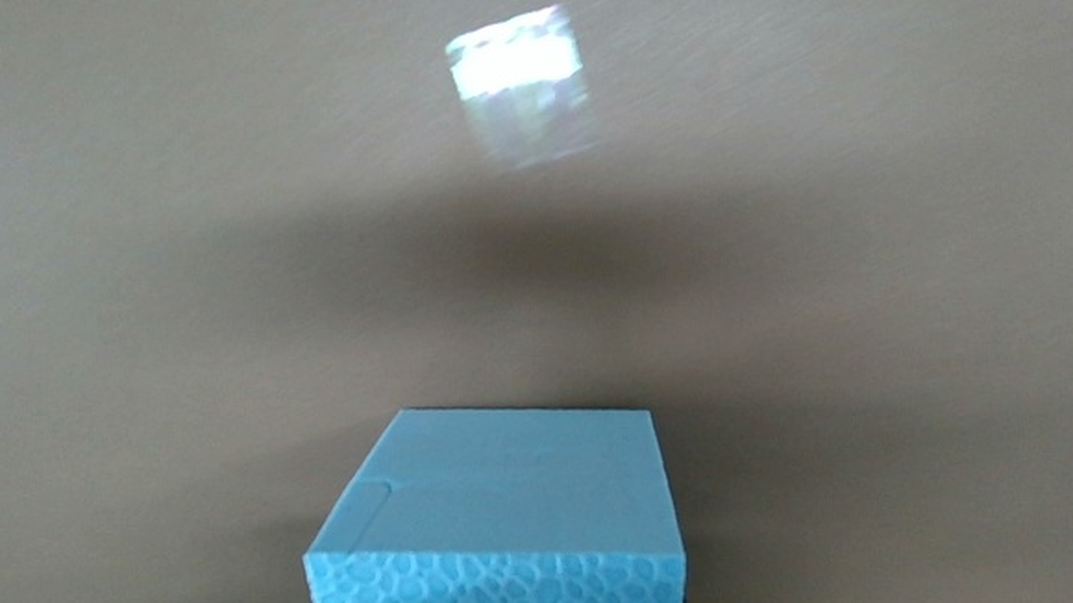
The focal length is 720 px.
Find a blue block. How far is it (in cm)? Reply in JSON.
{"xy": [494, 566], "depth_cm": 11.9}
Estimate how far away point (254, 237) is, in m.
0.160
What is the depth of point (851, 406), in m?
0.168
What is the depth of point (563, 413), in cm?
17.5
